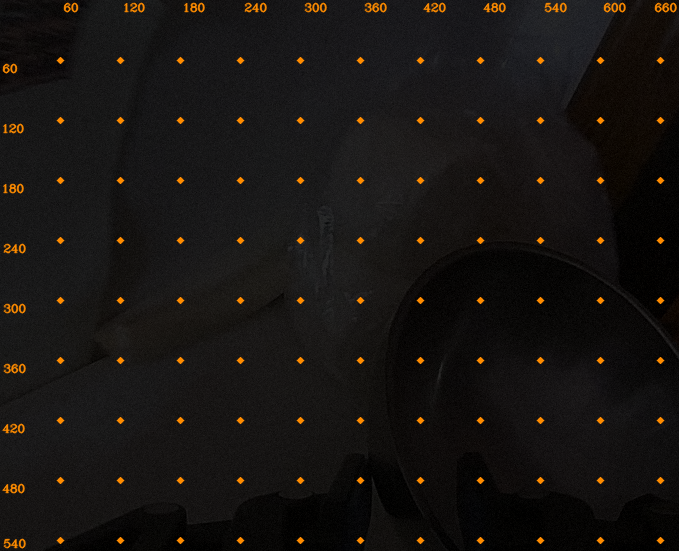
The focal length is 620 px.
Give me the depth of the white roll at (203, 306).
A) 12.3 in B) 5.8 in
A
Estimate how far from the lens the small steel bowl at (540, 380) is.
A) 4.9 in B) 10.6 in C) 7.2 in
C
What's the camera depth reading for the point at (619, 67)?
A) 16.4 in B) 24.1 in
A
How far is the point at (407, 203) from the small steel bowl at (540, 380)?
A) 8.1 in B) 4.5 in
B
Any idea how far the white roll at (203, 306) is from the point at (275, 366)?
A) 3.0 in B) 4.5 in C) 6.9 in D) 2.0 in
D
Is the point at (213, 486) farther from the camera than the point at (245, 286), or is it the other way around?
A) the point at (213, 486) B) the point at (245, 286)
B
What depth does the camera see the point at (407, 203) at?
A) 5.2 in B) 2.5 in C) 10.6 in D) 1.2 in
C
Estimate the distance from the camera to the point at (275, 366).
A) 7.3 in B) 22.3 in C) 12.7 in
C
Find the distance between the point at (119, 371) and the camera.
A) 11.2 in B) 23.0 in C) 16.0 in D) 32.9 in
A
